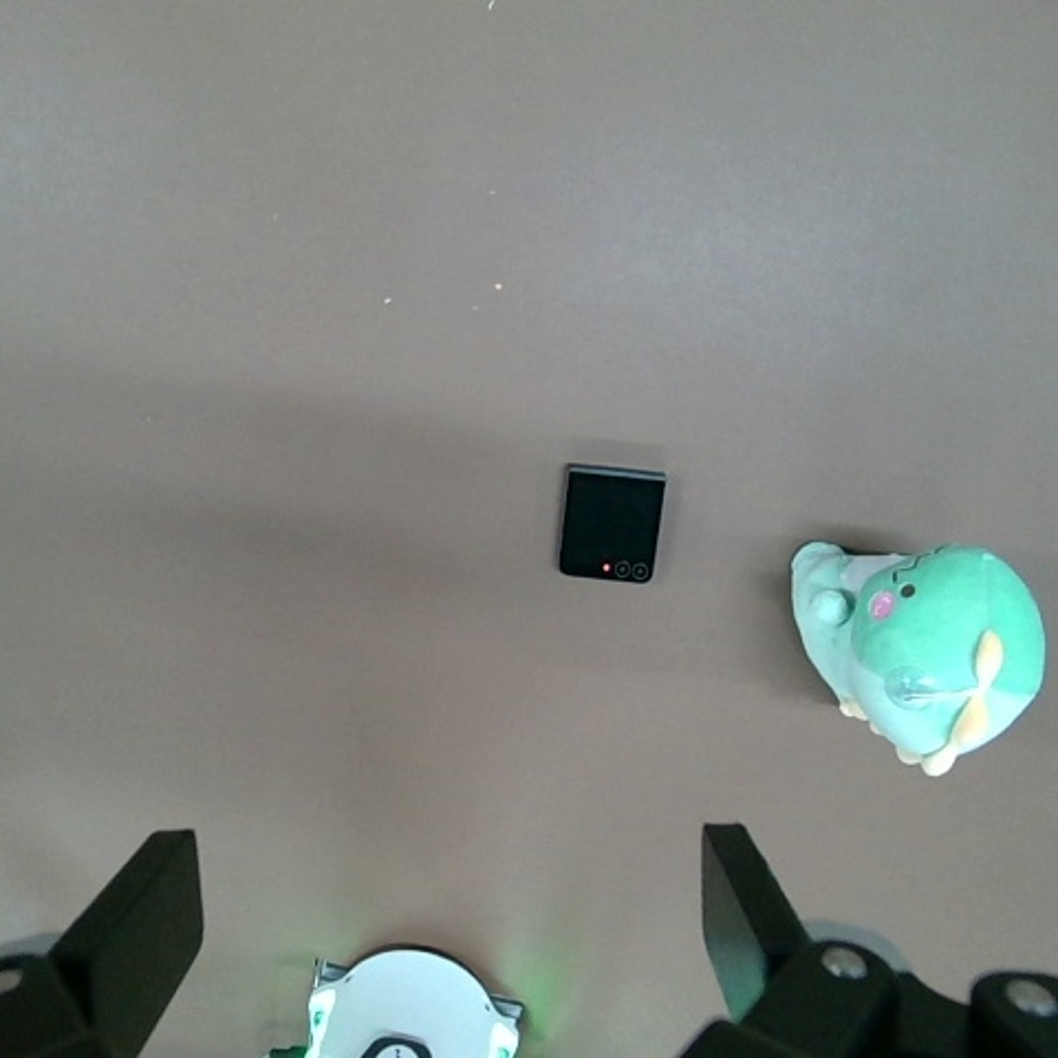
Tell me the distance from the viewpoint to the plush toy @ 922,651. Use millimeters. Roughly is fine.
approximately 470 mm
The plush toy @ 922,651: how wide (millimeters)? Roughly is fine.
approximately 152 mm
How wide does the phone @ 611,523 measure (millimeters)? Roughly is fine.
approximately 73 mm
